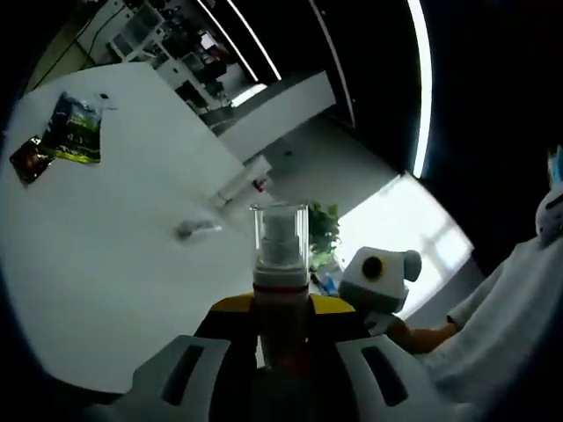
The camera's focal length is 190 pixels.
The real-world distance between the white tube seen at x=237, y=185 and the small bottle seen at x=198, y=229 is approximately 19 cm.
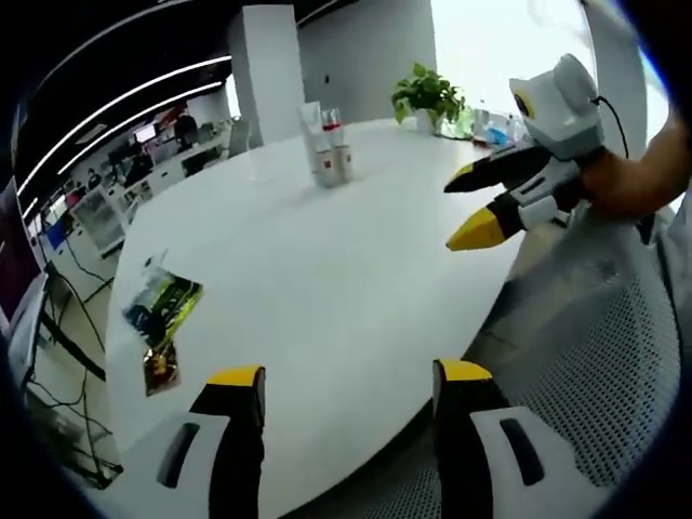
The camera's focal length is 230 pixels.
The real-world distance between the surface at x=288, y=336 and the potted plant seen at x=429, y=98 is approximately 116 cm.
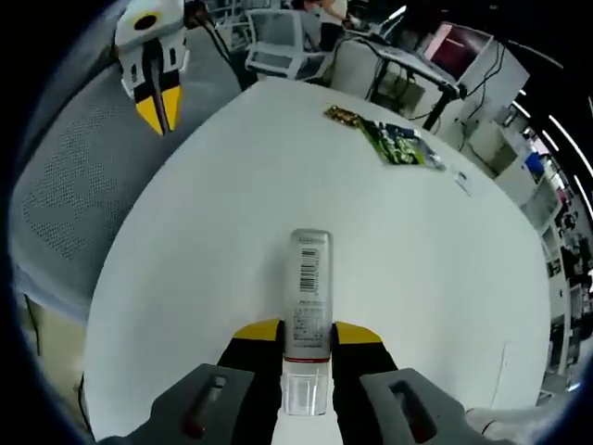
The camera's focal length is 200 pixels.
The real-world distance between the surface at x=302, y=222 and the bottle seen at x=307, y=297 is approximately 9 cm.
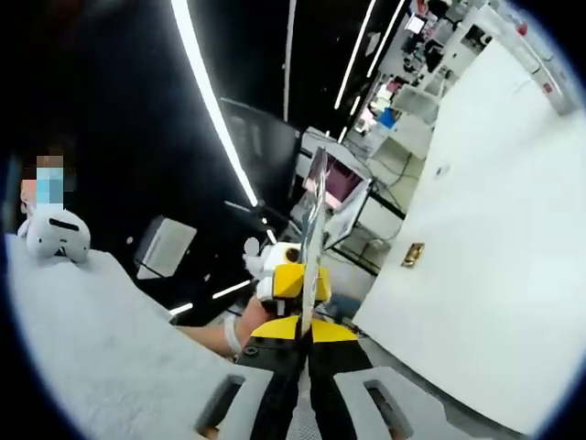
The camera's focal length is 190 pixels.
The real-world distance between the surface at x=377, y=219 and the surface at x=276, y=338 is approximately 202 cm.
